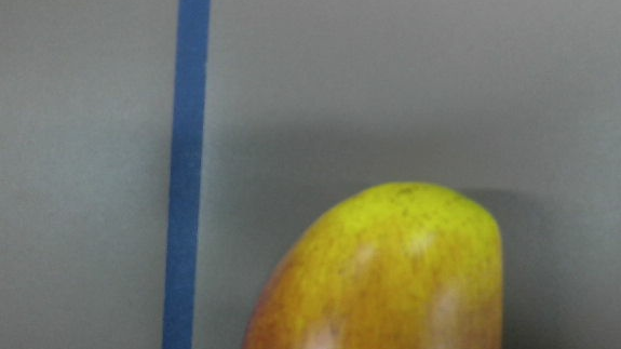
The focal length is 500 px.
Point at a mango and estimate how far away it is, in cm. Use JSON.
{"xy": [378, 346], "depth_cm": 10.1}
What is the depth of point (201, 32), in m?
0.15
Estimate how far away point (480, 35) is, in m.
0.14
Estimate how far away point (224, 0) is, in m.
0.15
